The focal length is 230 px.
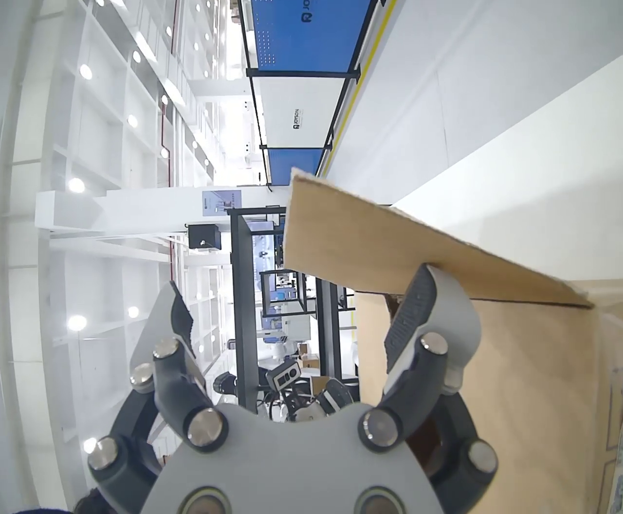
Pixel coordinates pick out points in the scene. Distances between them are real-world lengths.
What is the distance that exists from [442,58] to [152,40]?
5037 millimetres

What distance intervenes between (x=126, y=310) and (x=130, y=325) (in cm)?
31.9

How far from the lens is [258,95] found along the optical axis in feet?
8.105

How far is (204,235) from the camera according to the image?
362.8 centimetres

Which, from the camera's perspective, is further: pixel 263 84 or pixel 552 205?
pixel 263 84

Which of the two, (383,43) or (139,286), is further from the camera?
(139,286)

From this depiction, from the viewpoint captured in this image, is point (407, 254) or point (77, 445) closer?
point (407, 254)

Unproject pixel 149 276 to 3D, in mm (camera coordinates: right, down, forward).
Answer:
(-3207, 317, 4837)

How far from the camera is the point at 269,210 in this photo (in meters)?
0.804

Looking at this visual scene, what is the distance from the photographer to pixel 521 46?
71.0 centimetres

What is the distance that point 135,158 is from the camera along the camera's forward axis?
4161 mm

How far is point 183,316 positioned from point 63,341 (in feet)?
14.916

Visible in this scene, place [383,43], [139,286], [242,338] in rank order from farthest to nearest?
1. [139,286]
2. [383,43]
3. [242,338]

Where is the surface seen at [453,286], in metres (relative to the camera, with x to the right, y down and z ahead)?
(0.055, 0.010, 0.084)

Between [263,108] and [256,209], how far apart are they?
248.7 cm

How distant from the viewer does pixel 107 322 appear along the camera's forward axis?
3.829 meters

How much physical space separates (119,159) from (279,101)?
3.018 metres

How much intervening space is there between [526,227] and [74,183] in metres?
4.507

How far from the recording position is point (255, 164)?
5144mm

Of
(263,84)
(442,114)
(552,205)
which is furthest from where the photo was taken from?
(263,84)

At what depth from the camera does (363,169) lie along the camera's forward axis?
7.694ft

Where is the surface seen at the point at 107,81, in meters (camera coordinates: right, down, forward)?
(-3.135, -2.914, 3.394)

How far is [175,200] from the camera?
364.1cm
